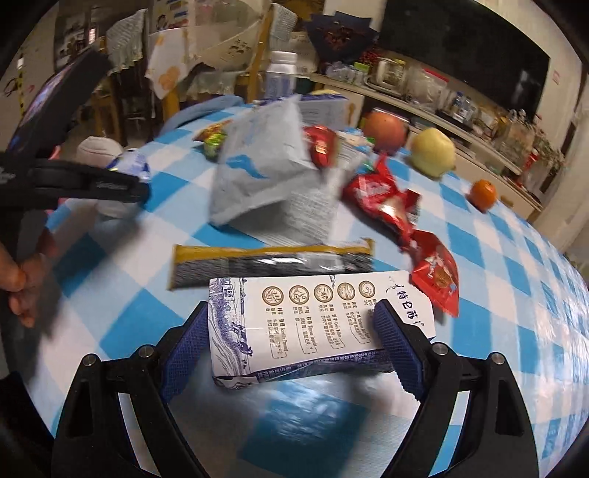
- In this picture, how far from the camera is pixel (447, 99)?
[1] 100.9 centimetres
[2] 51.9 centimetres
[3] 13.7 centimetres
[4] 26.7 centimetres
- 1
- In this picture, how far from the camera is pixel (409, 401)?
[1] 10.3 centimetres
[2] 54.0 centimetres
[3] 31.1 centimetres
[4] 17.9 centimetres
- 1
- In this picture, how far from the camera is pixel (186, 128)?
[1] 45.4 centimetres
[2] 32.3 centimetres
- 2
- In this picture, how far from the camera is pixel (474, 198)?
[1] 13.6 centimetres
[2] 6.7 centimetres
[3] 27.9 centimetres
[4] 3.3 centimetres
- 3
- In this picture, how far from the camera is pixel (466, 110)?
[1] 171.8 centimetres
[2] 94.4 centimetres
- 2
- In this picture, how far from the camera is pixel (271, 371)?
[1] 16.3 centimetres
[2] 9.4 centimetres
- 2
